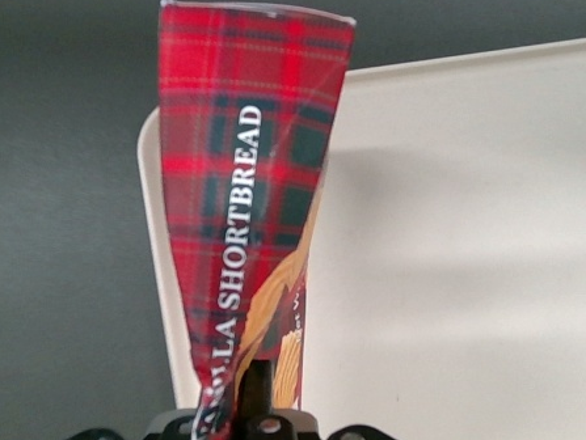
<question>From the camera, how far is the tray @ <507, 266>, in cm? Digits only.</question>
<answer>32.1</answer>
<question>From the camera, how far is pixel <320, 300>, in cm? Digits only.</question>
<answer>31.2</answer>
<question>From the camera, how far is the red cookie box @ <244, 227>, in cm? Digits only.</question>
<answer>11.0</answer>
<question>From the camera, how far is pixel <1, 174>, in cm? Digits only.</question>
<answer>30.4</answer>
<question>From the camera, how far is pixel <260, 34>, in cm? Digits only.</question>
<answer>11.0</answer>
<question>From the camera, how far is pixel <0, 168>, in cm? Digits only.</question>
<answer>30.4</answer>
